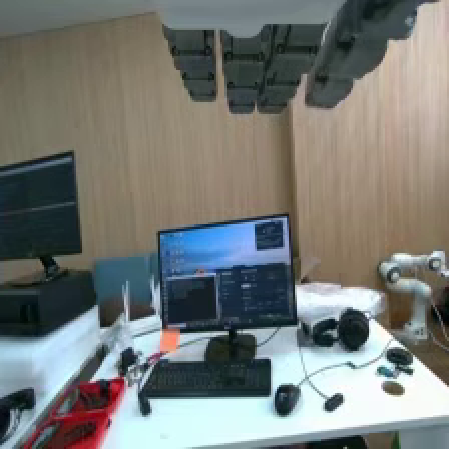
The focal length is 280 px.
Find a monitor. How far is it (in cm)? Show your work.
Position in the image: (231, 277)
Opposite edges: (163, 295), (293, 284)
Size in the image = √((293 - 163)² + (295 - 284)²) = 130 px
Physical size ≈ 52.2 cm
Distance = focal length × physical size / size in the image = 280 × 52.2 / 130 = 112.4 cm
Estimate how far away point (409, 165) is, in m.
2.598
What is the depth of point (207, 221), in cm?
287.3
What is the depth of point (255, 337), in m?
1.163
